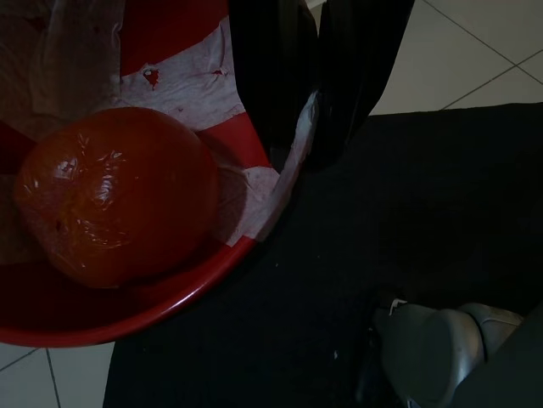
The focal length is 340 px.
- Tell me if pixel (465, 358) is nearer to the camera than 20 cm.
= No.
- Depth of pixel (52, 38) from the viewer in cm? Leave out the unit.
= 16.3
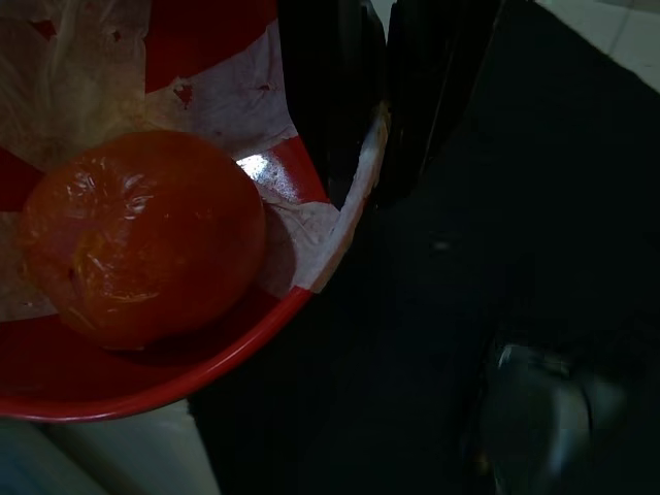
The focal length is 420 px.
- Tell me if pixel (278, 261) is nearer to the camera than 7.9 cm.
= No.
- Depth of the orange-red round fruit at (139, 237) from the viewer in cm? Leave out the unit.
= 9.9
